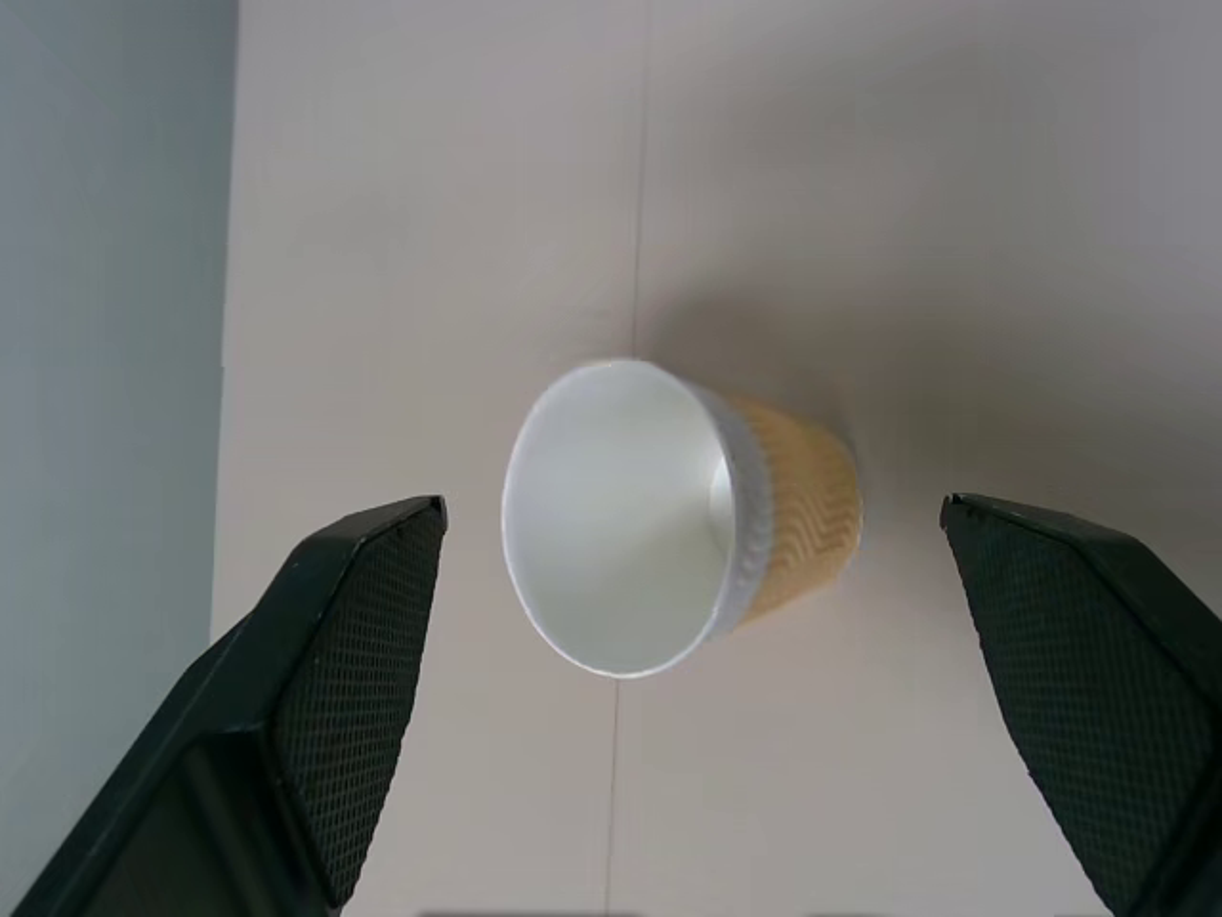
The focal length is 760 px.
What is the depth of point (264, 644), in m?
0.06
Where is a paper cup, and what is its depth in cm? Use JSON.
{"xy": [673, 507], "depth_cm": 21.8}
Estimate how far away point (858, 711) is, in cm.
21.3
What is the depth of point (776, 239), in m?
0.23
